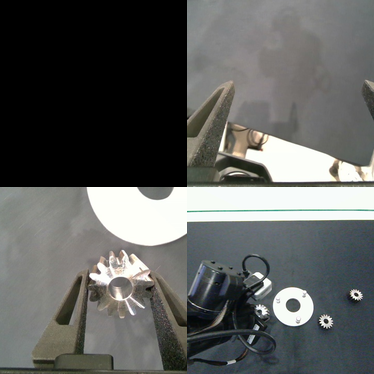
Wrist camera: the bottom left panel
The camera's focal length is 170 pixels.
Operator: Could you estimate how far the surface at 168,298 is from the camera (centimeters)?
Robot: Maybe 9.5 centimeters.
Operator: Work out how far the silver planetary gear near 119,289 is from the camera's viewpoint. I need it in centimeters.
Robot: Looks like 12.2 centimeters.
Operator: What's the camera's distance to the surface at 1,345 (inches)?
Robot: Close to 8.4 inches.
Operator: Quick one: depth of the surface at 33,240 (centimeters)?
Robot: Around 19.5 centimeters.
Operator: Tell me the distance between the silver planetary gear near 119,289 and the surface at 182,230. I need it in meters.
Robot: They're about 0.114 meters apart.
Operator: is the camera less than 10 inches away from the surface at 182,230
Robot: yes
